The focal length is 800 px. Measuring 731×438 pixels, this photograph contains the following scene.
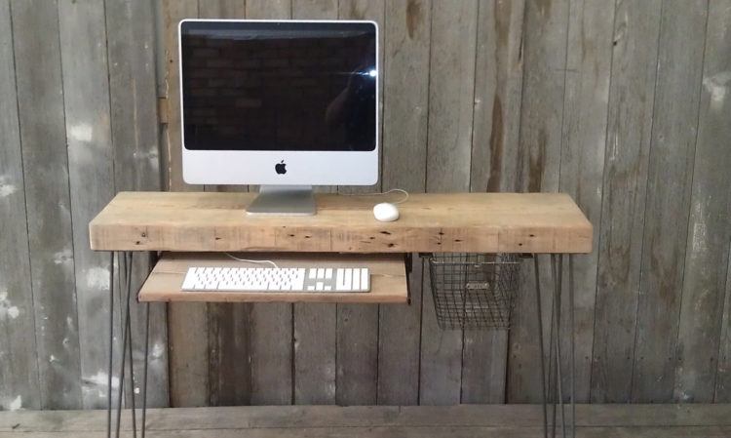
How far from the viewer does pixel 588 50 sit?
7.85ft

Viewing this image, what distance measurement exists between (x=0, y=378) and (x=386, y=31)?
1.66m

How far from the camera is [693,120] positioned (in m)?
2.45

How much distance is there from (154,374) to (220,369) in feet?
0.70

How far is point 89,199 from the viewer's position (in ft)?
8.11

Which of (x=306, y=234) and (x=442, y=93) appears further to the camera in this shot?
(x=442, y=93)

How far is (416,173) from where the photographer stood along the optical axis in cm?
246

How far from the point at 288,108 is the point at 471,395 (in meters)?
1.21

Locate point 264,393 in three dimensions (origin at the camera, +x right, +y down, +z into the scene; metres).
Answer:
(-0.33, 0.58, 2.65)

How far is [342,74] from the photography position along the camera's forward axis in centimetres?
200

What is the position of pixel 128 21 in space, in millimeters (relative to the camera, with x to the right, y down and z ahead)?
(-702, -582, 2357)

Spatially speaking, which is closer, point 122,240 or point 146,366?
point 122,240

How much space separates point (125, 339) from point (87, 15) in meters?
0.98

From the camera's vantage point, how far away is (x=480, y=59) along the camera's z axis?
239cm

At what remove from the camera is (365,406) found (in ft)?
8.70

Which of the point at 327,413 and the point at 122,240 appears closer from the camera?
the point at 122,240

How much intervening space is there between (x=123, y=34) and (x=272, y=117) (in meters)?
0.66

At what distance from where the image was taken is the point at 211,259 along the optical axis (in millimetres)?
1973

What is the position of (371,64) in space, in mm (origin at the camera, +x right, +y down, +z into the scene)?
(16, -385, 1996)

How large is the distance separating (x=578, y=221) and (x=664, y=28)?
32.2 inches

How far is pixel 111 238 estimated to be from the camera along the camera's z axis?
74.6 inches
